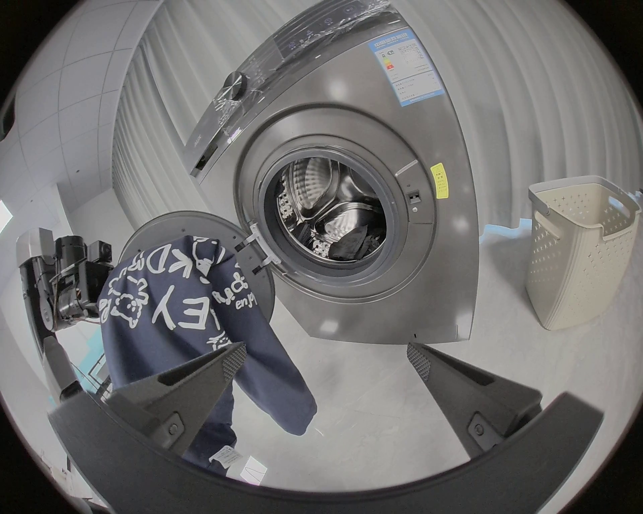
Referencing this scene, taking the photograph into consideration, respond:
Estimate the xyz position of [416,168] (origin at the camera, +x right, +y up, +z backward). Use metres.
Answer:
(0.143, 0.136, -0.230)

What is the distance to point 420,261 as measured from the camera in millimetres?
316

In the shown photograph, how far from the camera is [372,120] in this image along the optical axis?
212mm

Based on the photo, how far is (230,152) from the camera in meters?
0.322

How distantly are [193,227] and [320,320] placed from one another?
1.563 feet

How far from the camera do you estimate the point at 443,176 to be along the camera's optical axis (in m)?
0.214

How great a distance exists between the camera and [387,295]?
1.299 ft

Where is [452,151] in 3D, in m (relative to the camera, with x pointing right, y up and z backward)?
(0.186, 0.151, -0.189)

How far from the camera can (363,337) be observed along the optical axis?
54.4 cm

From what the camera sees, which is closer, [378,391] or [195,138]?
[195,138]

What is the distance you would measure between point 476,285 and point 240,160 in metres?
0.568

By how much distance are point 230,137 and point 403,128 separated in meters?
0.334

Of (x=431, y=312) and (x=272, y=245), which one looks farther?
(x=272, y=245)

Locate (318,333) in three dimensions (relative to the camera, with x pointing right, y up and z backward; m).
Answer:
(-0.014, -0.299, -0.647)

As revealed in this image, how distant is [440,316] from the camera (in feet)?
1.202

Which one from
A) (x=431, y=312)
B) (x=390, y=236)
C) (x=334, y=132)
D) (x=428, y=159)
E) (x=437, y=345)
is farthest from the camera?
(x=437, y=345)

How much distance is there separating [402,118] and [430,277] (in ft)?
0.954

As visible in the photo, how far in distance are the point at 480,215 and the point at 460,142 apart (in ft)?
0.426

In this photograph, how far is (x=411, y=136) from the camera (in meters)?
0.203

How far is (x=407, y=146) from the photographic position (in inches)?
8.49

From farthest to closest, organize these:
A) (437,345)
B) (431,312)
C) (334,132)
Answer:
(437,345)
(431,312)
(334,132)

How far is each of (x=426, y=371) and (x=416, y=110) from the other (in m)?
0.294

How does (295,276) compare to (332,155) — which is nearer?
(332,155)
